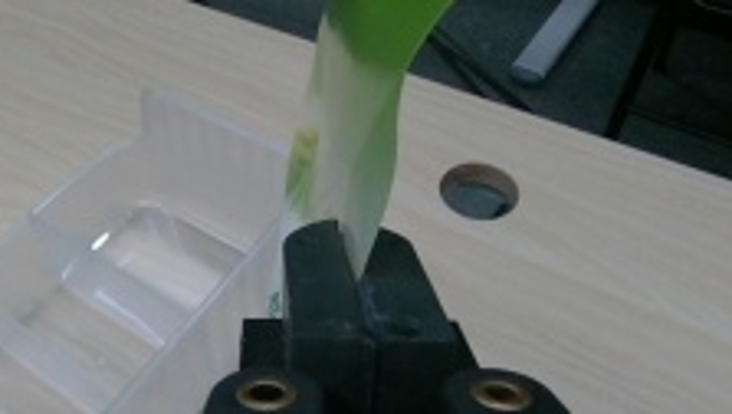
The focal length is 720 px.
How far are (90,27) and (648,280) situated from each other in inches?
18.09

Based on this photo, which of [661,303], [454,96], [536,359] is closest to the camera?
[536,359]

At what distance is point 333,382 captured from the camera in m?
0.079

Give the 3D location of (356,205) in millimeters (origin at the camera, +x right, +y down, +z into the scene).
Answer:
(-2, 0, 108)

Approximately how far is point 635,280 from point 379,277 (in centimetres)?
36.2

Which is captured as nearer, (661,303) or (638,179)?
(661,303)

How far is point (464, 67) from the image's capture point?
1.538 m

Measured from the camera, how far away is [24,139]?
48.7cm

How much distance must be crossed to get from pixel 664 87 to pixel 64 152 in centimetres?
134.6

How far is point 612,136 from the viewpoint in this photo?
120.2 centimetres

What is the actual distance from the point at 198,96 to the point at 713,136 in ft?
3.936

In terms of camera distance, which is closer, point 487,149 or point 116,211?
point 116,211

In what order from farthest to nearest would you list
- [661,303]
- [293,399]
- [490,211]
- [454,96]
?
[454,96] → [490,211] → [661,303] → [293,399]

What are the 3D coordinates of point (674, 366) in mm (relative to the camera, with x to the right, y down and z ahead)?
(158, 83, 389)

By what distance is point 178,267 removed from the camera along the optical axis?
0.419m

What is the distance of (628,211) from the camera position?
458 mm

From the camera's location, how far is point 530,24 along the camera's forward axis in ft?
5.445

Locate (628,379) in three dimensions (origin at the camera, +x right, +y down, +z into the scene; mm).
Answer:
(134, 89, 382)

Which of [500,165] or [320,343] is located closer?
[320,343]

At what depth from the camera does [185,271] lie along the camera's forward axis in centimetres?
41.7

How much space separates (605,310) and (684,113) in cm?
121.0

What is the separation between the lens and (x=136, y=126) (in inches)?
19.64

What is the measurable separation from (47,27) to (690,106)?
4.234ft
